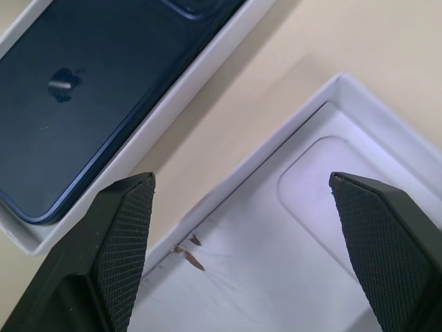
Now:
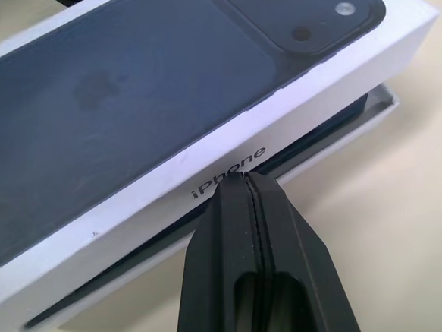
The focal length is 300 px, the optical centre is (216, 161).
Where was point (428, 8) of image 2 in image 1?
out of view
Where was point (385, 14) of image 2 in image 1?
out of view
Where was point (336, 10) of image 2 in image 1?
out of view
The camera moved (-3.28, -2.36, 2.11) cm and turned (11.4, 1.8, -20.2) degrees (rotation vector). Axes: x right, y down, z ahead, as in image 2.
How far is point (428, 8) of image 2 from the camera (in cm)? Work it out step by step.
Same point in image 1: out of view, so can't triangulate
Depth ≈ 9.7 cm
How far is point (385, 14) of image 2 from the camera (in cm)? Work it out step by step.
Same point in image 1: out of view, so can't triangulate
Depth ≈ 9.7 cm
